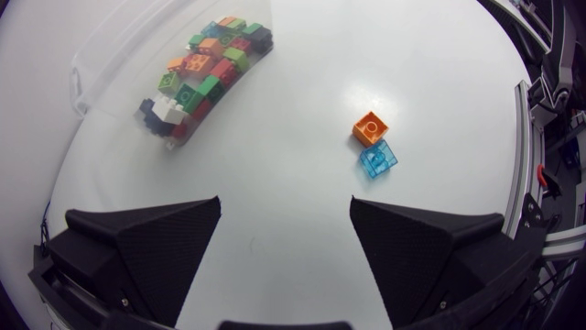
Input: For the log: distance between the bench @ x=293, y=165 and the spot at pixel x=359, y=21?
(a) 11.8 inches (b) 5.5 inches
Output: a
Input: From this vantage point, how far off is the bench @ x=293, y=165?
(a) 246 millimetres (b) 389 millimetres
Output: a
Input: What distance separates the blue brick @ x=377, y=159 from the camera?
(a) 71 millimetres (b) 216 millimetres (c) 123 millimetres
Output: b
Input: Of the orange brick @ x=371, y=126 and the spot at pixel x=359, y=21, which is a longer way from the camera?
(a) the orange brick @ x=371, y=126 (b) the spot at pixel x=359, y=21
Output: b
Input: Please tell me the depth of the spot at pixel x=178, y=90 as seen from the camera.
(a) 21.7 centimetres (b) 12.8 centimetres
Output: a
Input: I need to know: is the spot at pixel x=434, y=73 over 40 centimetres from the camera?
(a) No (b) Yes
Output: a
